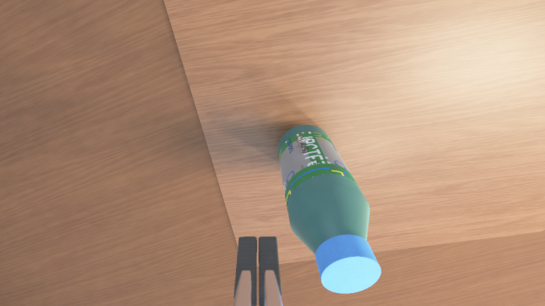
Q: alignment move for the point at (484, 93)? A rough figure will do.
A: right by 8 inches; up by 2 inches
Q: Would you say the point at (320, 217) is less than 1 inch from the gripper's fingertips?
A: no
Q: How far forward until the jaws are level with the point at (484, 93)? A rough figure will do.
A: 5 inches
